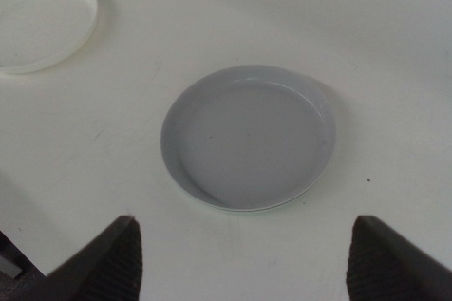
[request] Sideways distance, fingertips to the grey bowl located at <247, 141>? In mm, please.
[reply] The arm's lateral step to align the jaws with the grey bowl located at <247, 141> is 19 millimetres right.
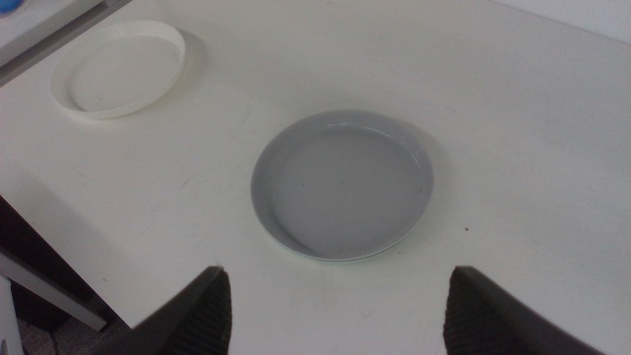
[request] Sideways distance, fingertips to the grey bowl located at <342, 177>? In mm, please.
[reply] The arm's lateral step to align the jaws with the grey bowl located at <342, 177> is 22 millimetres right.
